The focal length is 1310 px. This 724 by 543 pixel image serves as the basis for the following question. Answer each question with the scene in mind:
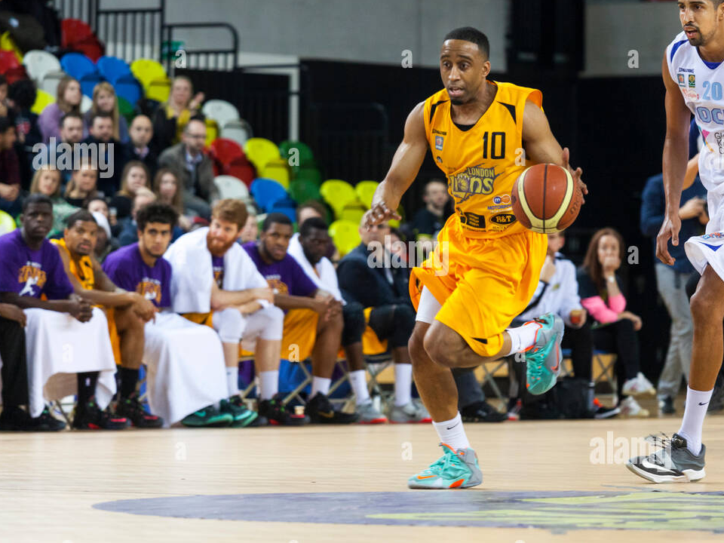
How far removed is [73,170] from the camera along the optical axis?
11225 millimetres

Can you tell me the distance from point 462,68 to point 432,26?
13105mm

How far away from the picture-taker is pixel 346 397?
11005 mm

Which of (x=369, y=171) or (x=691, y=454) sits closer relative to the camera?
(x=691, y=454)

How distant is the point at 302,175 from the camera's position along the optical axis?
14.9 meters

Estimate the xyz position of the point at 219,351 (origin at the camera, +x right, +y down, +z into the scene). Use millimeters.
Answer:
(-979, 549, 9033)

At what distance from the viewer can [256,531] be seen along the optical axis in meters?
3.56

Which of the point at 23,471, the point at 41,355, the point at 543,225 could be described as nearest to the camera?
the point at 543,225

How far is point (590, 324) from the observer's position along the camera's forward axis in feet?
34.4

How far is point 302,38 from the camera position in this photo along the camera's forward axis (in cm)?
1731

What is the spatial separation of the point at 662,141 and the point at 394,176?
12667 millimetres

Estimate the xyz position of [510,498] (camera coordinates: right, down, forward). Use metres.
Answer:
(0.51, 0.77, 4.42)

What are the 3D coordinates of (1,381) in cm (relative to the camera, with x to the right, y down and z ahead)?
(-233, 71, 850)

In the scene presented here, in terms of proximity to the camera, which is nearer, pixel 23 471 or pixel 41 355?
pixel 23 471

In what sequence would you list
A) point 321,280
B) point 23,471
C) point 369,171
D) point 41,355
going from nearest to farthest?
1. point 23,471
2. point 41,355
3. point 321,280
4. point 369,171

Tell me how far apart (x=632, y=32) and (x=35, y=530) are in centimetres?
1539

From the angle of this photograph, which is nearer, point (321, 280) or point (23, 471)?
point (23, 471)

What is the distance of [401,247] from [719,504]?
6.14 metres

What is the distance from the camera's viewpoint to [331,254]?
11168 millimetres

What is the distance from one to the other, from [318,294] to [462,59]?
5058mm

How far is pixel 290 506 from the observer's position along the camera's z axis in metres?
4.18

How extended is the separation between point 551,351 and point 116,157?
23.5 ft

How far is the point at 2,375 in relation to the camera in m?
8.37
